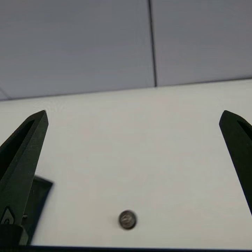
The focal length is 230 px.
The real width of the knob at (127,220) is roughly 33 mm.
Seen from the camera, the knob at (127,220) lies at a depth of 421 mm.
